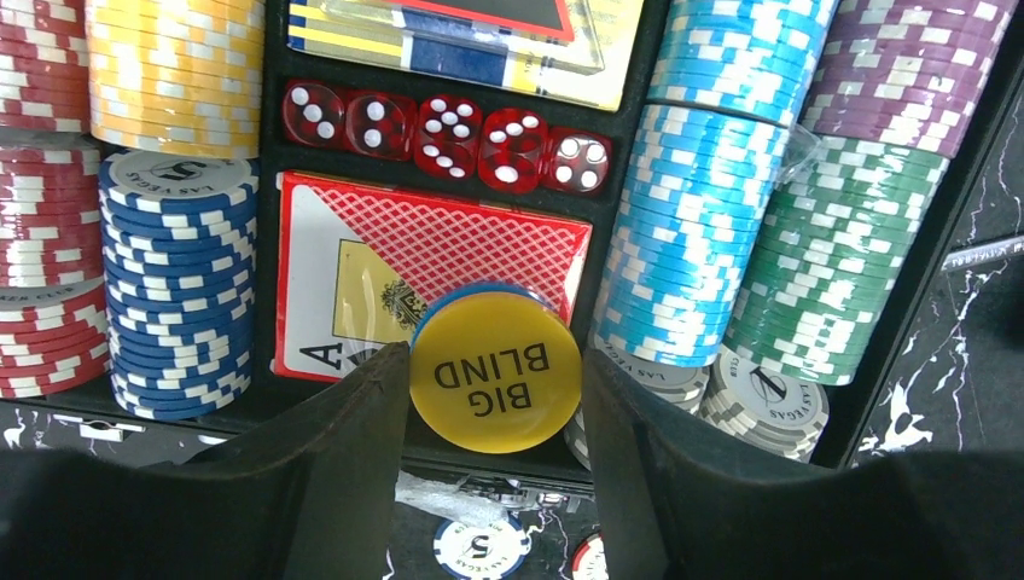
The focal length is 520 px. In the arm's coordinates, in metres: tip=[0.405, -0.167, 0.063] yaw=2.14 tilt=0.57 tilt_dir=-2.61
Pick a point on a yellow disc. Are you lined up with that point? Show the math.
Yellow disc: at (495, 377)
Going straight down, the gripper lands at: (494, 356)
Gap right in the picture ~ 0.000 m
Gap up in the picture ~ -0.004 m
Picture right, in the arm's axes = (cos(yaw), sin(yaw)) = (cos(2.14), sin(2.14)) = (-0.539, 0.842)
Picture up, in the arm's axes = (-sin(yaw), cos(yaw)) = (-0.842, -0.539)
Move = gap right * picture right + gap up * picture up = 0.000 * (-0.539, 0.842) + (-0.004) * (-0.842, -0.539) = (0.003, 0.002) m
Target = tip + move = (0.405, -0.167) + (0.003, 0.002) = (0.408, -0.165) m
Distance to move = sqrt(0.003**2 + 0.002**2) = 0.004 m
Lined up (within 0.02 m)? 0.004 < 0.02, so yes
